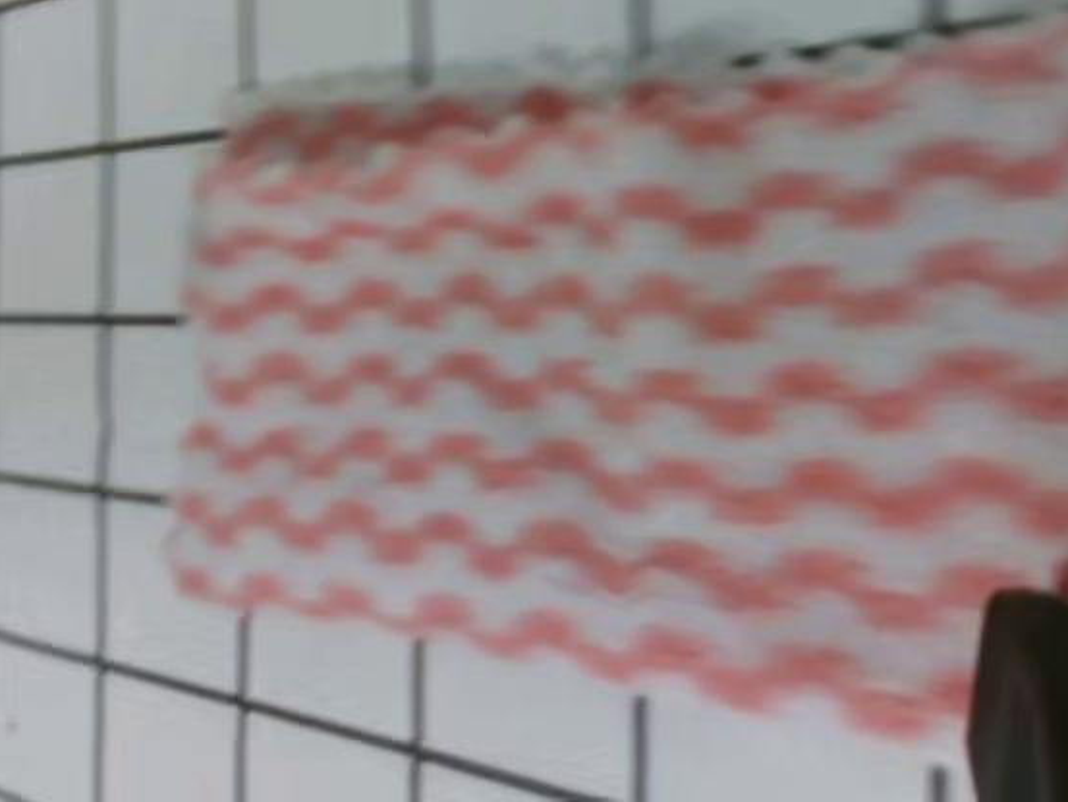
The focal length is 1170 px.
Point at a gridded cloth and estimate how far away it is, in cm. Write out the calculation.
Pixel: (688, 366)
Edges: (699, 47), (699, 685)
Apparent size = 685 - 47 = 638 px
Physical size ≈ 10.0 cm
Distance = focal length * physical size / apparent size = 1170 * 10.0 / 638 = 18.3 cm
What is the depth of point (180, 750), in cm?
24.9
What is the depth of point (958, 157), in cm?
16.4
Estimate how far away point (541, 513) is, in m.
0.20
